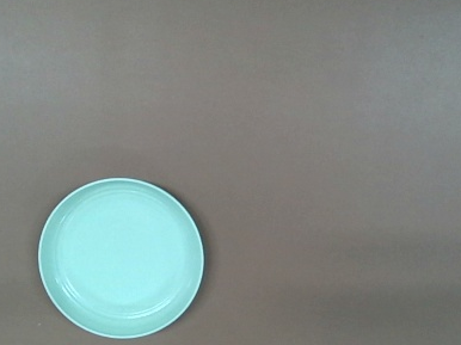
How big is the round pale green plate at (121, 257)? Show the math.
Physical size ≈ 20.0 cm
Opposite edges: (38, 257), (203, 257)
Size in the image = 203 - 38 = 165 px
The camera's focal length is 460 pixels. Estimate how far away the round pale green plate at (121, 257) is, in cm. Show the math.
Depth = focal length · physical size / size in the image = 460 · 20.0 / 165 = 55.8 cm
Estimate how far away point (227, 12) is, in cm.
53.7
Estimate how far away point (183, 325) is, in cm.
59.0
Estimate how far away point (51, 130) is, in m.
0.559
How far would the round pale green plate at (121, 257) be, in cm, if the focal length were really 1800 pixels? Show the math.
Depth = focal length · physical size / size in the image = 1800 · 20.0 / 165 = 218.2 cm
